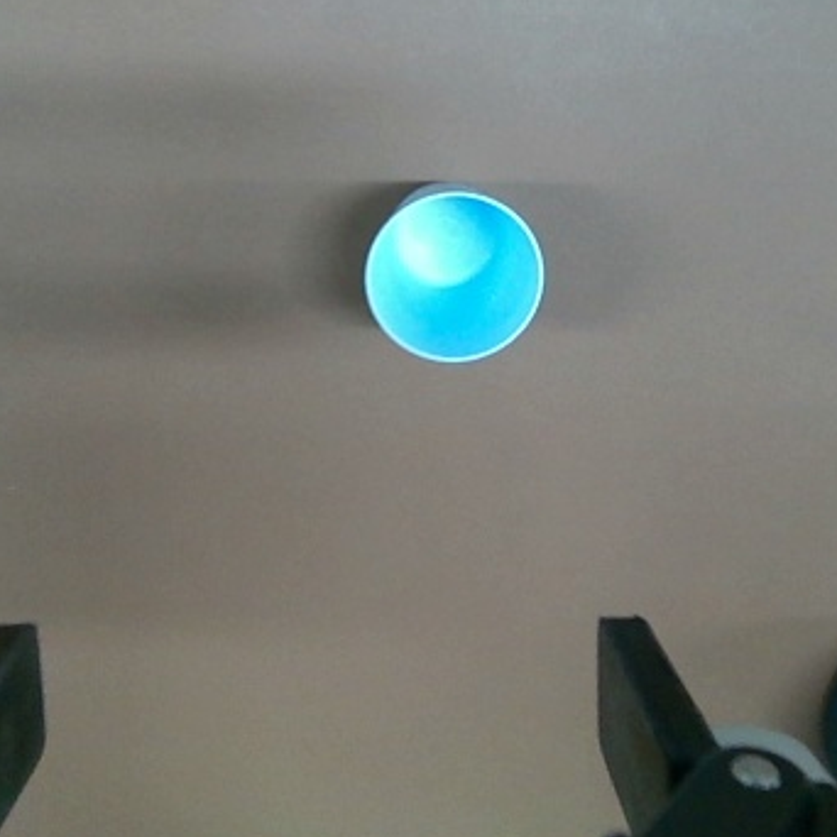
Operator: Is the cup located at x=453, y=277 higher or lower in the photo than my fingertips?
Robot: higher
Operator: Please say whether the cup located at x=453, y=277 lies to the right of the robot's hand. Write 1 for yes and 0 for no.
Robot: 1
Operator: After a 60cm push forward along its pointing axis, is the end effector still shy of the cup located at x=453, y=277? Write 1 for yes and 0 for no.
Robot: 0
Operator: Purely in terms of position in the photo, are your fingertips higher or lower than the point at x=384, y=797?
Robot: higher
